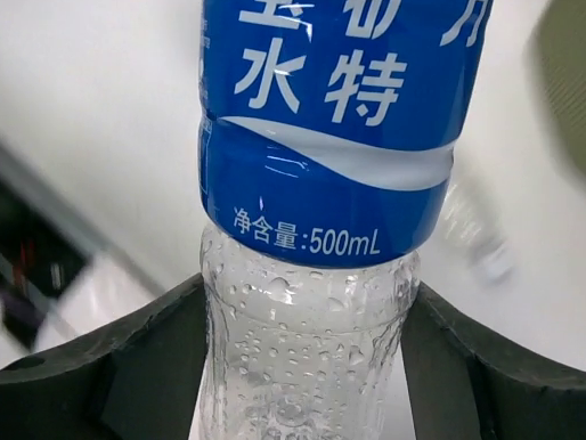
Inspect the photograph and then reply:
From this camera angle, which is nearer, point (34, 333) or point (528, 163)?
point (528, 163)

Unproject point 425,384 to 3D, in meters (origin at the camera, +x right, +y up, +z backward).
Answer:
(0.032, -0.040, -0.105)

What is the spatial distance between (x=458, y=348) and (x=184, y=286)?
3.17 inches

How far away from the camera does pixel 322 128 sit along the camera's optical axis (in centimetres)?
8.6

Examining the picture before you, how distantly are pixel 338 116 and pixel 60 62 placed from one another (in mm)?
542

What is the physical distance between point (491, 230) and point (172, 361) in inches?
15.04

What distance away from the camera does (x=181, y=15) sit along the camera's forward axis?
0.501 metres

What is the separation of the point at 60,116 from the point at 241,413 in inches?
19.47

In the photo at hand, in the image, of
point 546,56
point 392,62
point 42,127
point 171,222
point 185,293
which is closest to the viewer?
point 392,62

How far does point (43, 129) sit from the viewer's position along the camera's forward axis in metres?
0.522

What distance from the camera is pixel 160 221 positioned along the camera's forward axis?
48.6cm

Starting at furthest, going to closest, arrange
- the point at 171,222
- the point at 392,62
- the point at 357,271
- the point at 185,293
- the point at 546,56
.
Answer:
1. the point at 171,222
2. the point at 546,56
3. the point at 185,293
4. the point at 357,271
5. the point at 392,62

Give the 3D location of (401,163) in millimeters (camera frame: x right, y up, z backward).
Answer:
(22, 12, -91)

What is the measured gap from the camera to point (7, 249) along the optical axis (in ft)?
1.678

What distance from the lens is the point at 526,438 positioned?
5.4cm

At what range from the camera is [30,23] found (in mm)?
538

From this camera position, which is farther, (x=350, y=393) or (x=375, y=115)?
(x=350, y=393)

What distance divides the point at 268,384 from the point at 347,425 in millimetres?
27

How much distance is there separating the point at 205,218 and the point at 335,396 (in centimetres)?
37.4

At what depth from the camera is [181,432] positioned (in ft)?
0.388

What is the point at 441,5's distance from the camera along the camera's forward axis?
79mm

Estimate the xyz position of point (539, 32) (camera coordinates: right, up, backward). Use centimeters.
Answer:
(23.9, 18.2, -41.7)
